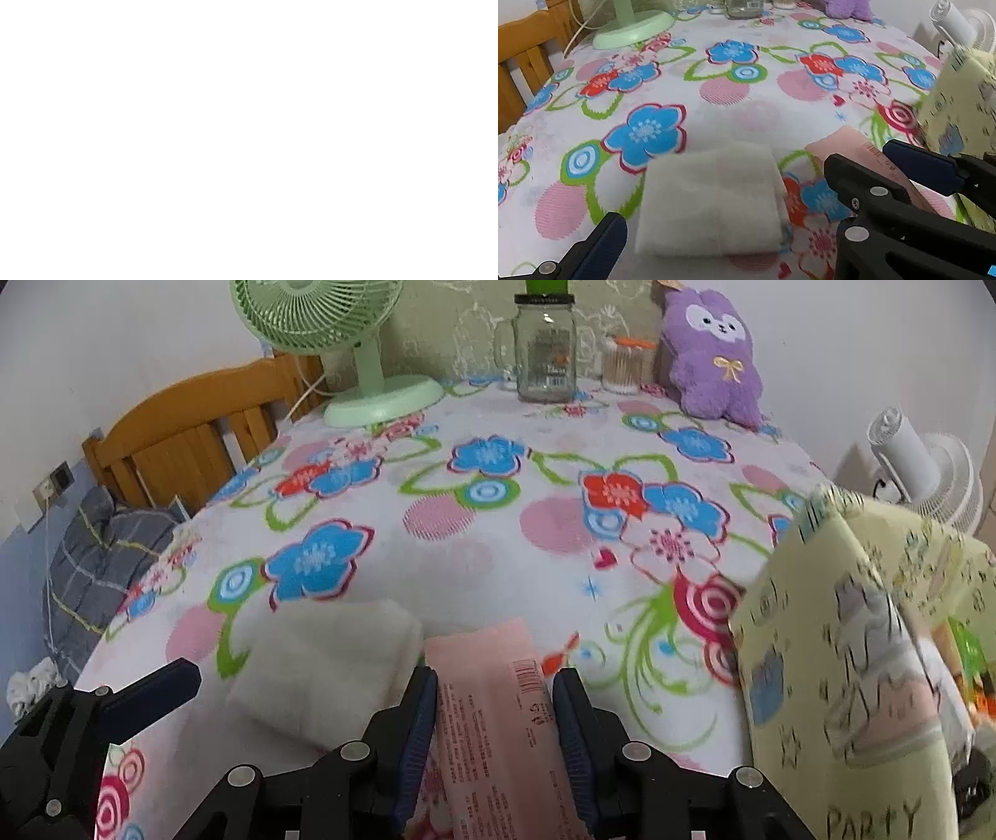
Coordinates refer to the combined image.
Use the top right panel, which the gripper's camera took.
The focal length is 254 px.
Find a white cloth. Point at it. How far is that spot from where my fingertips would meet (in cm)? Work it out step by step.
Where the fingertips would meet: pixel (729, 208), depth ~ 13.1 cm
White cloth: pixel (713, 199), depth ~ 14.6 cm
Ahead = object depth - fingertip depth = 14.6 - 13.1 = 1.5 cm
Right of the fingertips ~ -0.9 cm
Down from the fingertips ~ -0.2 cm
Total distance = sqrt(ahead**2 + right**2 + down**2) = sqrt(1.5**2 + (-0.9)**2 + (-0.2)**2) = 1.8 cm
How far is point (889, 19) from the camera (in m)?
0.609
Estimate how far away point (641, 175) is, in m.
0.191
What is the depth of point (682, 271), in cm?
13.7
